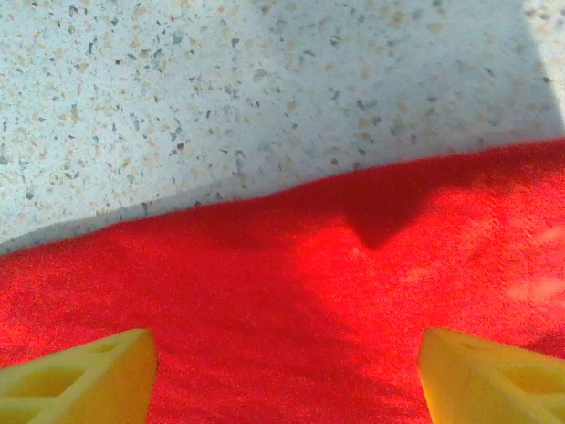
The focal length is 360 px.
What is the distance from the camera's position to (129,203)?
13.1 cm

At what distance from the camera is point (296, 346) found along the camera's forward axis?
123mm

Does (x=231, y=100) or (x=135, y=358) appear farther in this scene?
(x=231, y=100)

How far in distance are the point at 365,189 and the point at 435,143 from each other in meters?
0.02

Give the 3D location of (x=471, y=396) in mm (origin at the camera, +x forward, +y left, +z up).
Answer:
(69, -37, -36)

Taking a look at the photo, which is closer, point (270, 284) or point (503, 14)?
point (503, 14)

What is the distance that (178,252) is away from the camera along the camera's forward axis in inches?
4.88

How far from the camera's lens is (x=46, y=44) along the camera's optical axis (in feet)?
0.41

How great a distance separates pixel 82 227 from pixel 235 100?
0.08 m

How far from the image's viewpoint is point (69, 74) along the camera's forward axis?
125mm

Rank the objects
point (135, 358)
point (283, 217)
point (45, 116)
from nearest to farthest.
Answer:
point (135, 358), point (283, 217), point (45, 116)

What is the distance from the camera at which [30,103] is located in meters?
0.13

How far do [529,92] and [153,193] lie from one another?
11.7 centimetres

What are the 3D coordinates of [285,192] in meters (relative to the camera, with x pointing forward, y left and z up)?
(0.111, -0.001, 0.006)

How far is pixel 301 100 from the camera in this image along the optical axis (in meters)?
0.11

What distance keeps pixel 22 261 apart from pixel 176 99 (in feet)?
0.32

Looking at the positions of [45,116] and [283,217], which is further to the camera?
[45,116]

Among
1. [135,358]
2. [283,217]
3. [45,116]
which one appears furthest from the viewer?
[45,116]

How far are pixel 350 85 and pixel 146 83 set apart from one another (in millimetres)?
67

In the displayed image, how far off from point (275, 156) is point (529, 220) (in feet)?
0.24

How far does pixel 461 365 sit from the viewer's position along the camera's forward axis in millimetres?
73

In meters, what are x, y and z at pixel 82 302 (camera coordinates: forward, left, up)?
(0.143, 0.081, -0.037)

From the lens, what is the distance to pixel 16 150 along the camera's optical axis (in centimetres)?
14.0
